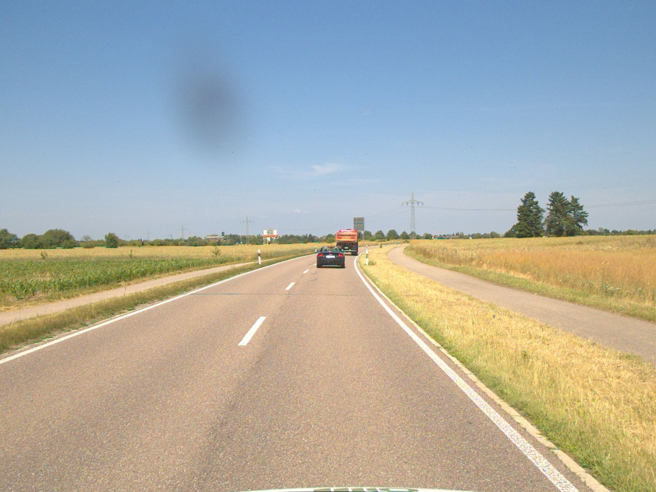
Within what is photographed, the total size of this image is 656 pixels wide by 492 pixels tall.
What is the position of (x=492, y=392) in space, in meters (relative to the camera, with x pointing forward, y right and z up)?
(7.09, 1.76, -1.50)

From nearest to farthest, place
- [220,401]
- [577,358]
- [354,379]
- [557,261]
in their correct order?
[220,401]
[354,379]
[577,358]
[557,261]

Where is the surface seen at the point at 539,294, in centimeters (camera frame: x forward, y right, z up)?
(2400, 766, -167)

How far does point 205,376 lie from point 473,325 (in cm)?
589

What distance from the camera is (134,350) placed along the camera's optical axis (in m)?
9.44

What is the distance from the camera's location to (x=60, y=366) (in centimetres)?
809

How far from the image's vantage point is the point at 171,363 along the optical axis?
8.42 meters

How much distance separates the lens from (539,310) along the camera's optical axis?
18.3 m

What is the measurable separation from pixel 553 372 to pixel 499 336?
11.1 feet

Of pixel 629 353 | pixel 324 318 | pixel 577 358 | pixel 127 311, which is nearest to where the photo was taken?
pixel 577 358

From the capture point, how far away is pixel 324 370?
8.15 metres

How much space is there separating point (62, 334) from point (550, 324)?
977 centimetres

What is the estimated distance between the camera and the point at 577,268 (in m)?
26.7

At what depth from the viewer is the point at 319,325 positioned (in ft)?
41.1

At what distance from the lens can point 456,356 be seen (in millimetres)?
9380

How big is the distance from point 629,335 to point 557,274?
14.7 metres

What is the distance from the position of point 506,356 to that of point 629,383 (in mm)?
1599

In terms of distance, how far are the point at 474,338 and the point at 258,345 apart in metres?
3.44

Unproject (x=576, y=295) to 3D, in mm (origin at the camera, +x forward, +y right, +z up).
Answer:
(21814, 8198, -1563)

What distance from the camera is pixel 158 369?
317 inches

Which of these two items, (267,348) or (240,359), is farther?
(267,348)

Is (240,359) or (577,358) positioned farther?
(577,358)

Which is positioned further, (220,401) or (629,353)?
(629,353)
